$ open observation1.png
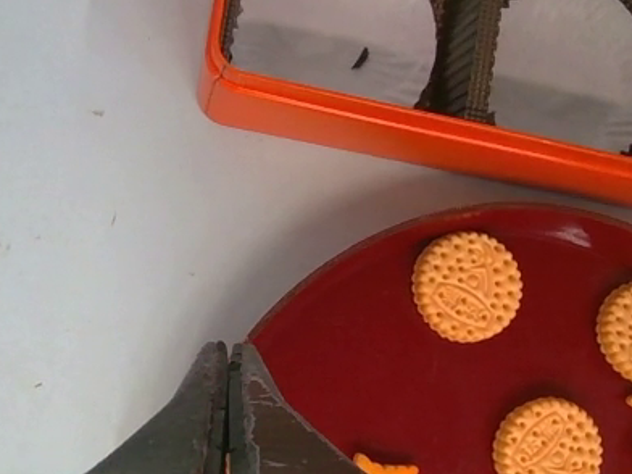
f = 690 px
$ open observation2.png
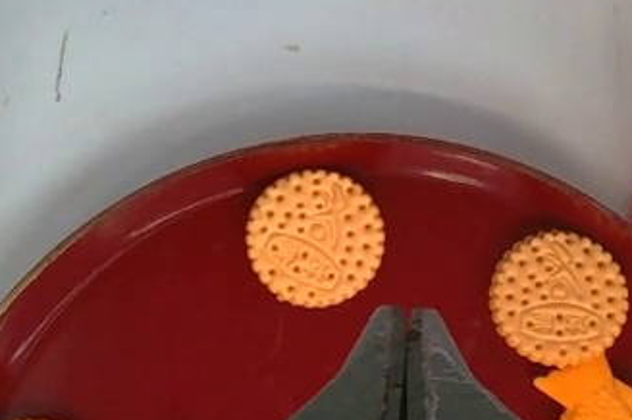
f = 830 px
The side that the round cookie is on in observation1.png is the right.
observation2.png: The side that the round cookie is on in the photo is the right.
